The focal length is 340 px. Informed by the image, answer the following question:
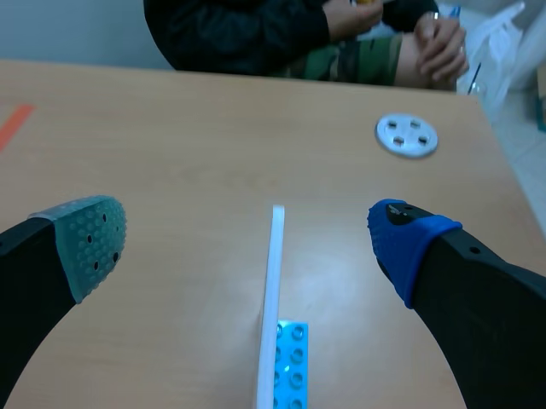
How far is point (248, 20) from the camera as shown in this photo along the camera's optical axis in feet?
1.840

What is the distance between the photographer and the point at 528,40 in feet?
4.246

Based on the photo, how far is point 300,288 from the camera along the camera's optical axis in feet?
0.963

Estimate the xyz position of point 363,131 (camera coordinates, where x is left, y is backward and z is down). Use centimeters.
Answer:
(-10.7, -41.8, -8.9)

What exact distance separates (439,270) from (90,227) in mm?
97

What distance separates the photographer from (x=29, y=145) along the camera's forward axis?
0.369m

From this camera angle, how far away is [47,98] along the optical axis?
1.367ft

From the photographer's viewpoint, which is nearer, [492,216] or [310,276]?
[310,276]

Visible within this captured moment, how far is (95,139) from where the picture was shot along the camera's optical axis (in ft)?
1.249

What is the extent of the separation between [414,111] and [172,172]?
0.322 meters

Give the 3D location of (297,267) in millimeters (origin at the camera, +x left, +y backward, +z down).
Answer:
(-17, -306, 59)

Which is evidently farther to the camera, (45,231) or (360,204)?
(360,204)

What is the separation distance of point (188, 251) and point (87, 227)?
0.714 feet

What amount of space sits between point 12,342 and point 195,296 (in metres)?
0.213

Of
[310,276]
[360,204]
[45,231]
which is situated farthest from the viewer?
[360,204]

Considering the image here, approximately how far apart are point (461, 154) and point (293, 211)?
0.752 ft

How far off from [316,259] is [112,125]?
0.288 metres

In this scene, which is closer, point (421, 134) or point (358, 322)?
point (358, 322)

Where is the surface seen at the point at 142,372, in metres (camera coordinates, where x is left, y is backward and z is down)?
(0.102, -0.246, 0.127)

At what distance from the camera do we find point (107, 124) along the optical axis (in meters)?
0.396

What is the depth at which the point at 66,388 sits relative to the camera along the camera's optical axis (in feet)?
0.778

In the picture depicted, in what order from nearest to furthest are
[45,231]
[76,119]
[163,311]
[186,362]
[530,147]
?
[45,231]
[186,362]
[163,311]
[76,119]
[530,147]

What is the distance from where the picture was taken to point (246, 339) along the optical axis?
26.6 centimetres
